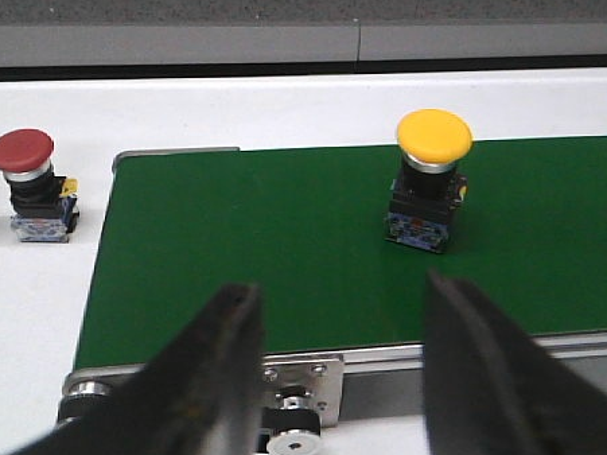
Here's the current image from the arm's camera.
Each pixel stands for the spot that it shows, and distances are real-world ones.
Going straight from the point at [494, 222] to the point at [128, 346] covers 21cm.
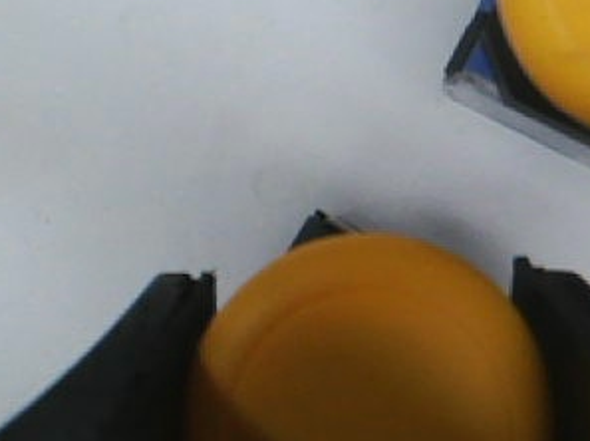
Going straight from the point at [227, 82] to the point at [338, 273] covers 9cm.
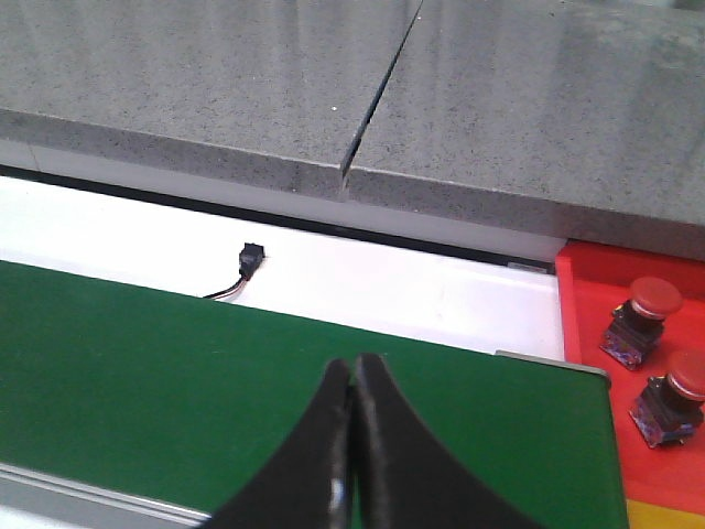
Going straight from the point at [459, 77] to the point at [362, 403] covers 63cm.
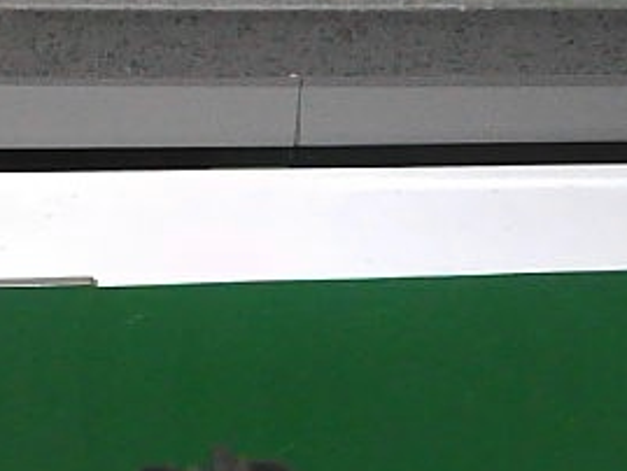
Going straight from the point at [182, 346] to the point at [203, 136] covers 23cm.
